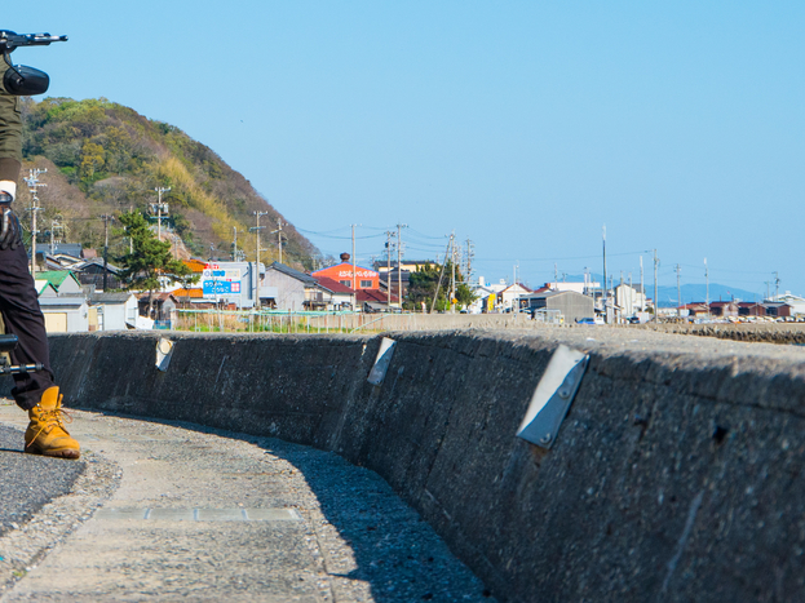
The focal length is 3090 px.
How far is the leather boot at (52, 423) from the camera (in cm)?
885.0
